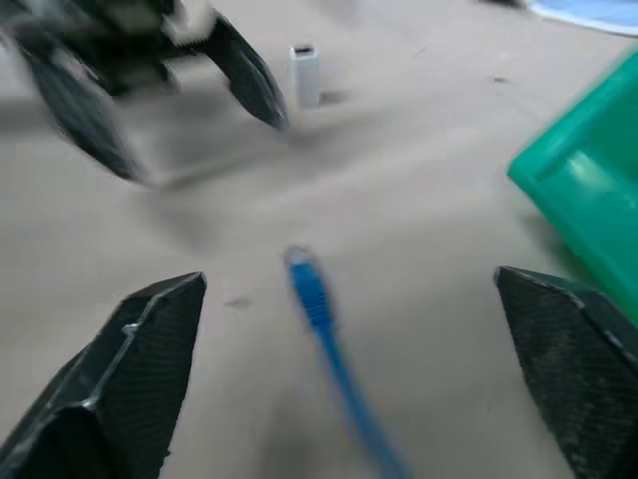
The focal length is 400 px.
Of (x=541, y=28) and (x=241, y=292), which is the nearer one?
(x=241, y=292)

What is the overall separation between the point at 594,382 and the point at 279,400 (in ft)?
0.274

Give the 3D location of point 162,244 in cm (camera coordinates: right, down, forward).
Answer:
(-6.5, 0.3, 17.0)

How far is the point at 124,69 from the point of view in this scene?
187 millimetres

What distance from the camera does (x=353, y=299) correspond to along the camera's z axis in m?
0.149

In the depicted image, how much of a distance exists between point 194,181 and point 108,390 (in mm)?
155

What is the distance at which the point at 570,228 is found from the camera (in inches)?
5.68

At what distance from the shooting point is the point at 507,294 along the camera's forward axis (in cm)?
9.6

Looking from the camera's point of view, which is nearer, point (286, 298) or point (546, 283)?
point (546, 283)

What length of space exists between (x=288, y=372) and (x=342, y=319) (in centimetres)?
2.8

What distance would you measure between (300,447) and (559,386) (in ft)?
0.230

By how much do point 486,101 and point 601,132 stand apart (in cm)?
12.5

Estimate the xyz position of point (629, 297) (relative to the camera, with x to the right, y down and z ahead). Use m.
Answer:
(0.102, 0.019, 0.126)

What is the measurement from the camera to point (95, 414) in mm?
57

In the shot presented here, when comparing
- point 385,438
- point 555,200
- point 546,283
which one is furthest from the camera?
point 555,200

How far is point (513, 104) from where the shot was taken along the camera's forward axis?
25.4 cm

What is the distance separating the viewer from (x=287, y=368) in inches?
5.04

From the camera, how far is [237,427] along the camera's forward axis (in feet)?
0.365

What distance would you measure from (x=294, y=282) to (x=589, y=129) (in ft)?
0.402

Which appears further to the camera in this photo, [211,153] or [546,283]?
[211,153]

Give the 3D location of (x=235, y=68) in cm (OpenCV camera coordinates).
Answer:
(-3.9, -8.6, 19.6)

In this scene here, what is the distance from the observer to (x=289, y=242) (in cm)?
17.1

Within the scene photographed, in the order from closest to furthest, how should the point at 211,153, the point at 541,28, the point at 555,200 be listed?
the point at 555,200
the point at 211,153
the point at 541,28
